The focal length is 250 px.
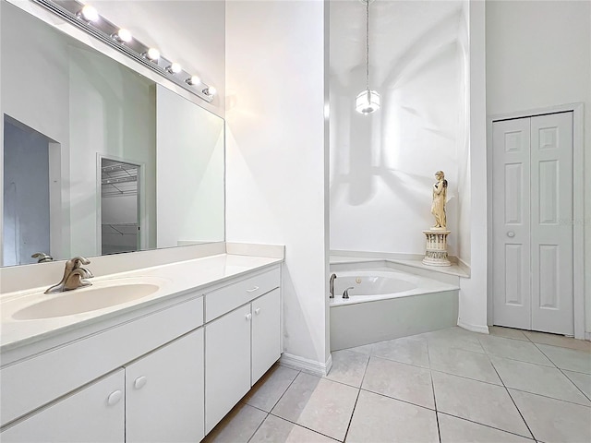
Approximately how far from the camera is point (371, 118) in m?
3.50

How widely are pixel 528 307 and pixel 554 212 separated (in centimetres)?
92

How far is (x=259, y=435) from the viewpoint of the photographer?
4.00 feet

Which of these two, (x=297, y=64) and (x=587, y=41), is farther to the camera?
(x=587, y=41)

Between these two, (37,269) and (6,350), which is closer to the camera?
(6,350)

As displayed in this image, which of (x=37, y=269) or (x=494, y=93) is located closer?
(x=37, y=269)

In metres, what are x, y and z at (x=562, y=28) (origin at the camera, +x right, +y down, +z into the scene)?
(2.40, -1.73, 2.23)

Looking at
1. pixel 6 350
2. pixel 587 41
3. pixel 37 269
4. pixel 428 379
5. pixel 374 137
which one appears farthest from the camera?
pixel 374 137

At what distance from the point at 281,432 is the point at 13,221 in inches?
59.1

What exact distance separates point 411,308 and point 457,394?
0.82 meters

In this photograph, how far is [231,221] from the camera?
1.99 m

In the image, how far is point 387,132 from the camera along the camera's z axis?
3439 mm

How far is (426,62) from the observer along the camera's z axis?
3.22 m

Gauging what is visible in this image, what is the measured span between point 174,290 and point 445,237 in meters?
2.97

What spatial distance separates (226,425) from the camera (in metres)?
1.28

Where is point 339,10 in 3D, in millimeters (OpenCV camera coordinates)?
(535, -2571, 3035)

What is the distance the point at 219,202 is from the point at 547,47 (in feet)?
10.7

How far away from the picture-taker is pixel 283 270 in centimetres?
179

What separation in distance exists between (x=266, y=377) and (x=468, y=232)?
2.39 metres

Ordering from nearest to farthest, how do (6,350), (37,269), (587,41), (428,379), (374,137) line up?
(6,350) < (37,269) < (428,379) < (587,41) < (374,137)

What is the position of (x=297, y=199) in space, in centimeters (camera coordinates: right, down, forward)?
(2, -15, 175)

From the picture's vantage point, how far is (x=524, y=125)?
2355mm

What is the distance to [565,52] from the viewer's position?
2229mm
